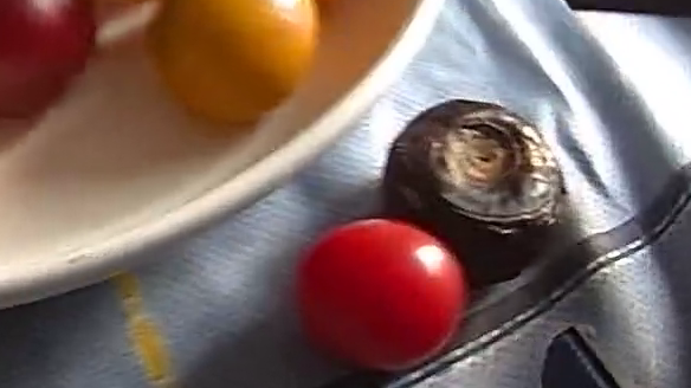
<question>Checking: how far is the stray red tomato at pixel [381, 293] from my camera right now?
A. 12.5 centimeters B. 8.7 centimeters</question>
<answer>A. 12.5 centimeters</answer>
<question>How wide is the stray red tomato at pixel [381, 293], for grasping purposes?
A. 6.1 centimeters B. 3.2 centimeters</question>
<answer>B. 3.2 centimeters</answer>
